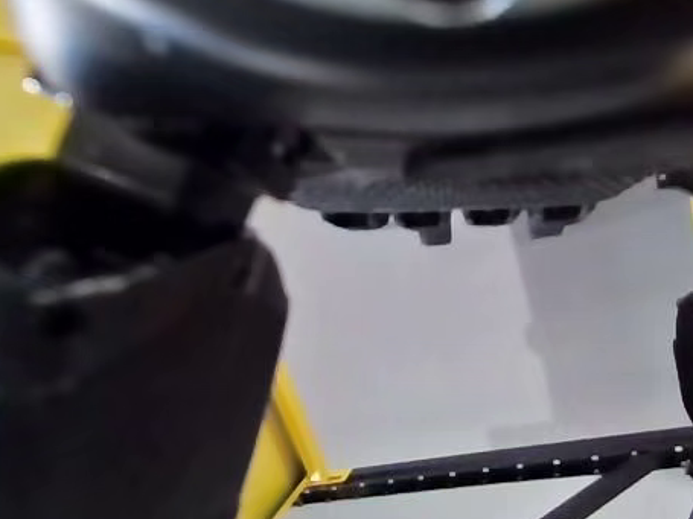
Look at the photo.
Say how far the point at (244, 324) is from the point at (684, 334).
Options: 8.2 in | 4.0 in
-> 8.2 in
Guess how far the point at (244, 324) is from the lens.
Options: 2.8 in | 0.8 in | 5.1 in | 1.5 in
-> 2.8 in
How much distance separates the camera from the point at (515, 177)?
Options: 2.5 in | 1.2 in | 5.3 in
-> 2.5 in
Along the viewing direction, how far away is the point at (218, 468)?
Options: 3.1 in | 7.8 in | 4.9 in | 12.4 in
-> 3.1 in
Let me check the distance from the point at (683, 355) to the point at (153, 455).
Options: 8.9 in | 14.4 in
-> 8.9 in
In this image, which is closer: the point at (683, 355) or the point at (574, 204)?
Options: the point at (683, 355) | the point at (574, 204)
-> the point at (574, 204)
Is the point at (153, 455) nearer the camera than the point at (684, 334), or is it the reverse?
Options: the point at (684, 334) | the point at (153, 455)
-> the point at (153, 455)
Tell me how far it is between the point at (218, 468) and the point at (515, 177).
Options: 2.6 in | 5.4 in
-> 2.6 in
